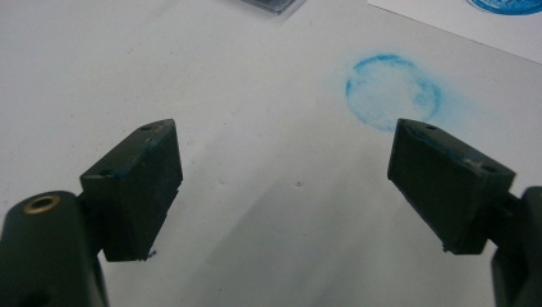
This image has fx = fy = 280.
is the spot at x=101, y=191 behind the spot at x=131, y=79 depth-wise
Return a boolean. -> false
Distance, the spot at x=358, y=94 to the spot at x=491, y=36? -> approx. 3.1 inches
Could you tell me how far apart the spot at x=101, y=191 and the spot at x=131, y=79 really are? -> approx. 5.2 inches
